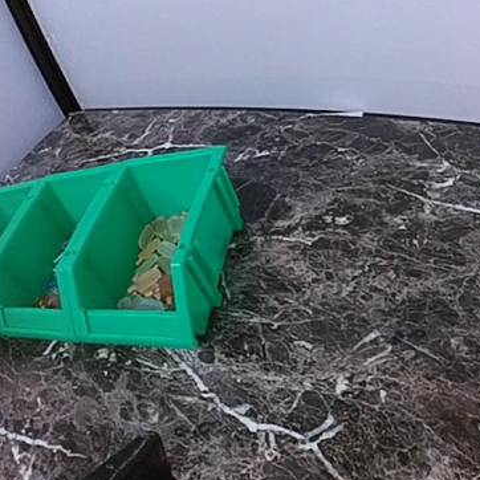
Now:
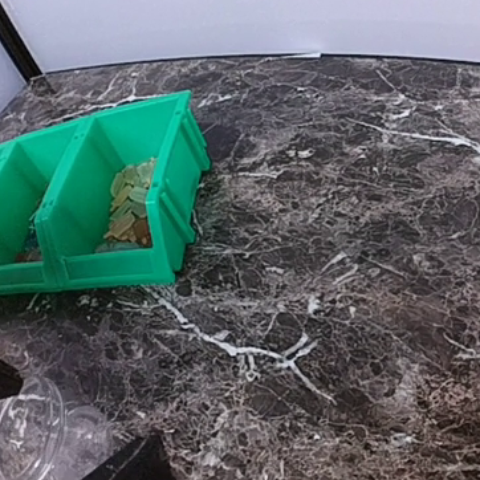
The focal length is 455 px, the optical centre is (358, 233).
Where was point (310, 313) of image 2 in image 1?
[338, 394]
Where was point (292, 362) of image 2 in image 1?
[315, 445]
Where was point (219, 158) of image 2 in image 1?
[252, 218]
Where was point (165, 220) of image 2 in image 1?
[190, 283]
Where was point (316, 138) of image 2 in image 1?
[354, 204]
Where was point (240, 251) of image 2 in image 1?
[268, 320]
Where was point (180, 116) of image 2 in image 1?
[214, 173]
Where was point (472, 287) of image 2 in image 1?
out of view
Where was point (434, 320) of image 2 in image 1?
[469, 410]
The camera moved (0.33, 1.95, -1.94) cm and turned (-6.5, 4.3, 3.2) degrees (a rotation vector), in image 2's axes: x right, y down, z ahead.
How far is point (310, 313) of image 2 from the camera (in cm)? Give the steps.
Match in image 1: (338, 394)
Lens distortion: too large to triangulate
Estimated depth: about 33.5 cm
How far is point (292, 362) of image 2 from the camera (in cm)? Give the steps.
Match in image 1: (315, 445)
Lens distortion: too large to triangulate
Estimated depth: about 31.4 cm
